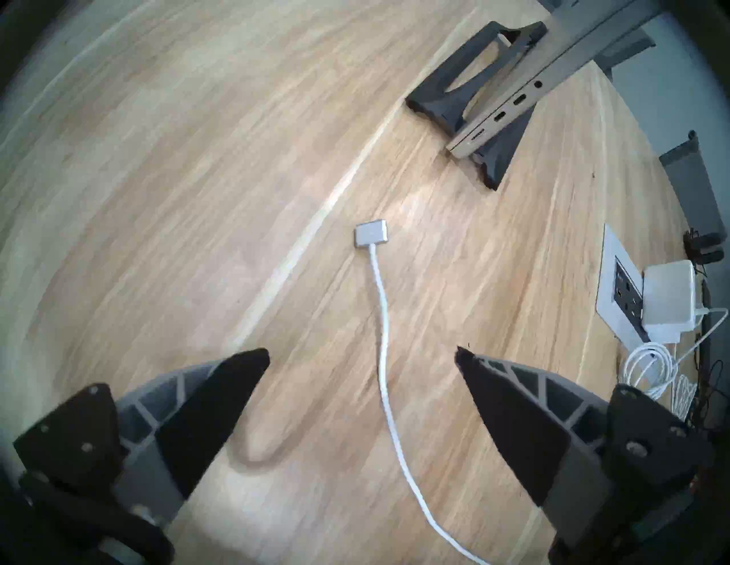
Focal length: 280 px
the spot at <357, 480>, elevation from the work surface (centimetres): 0.0
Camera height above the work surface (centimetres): 14.5
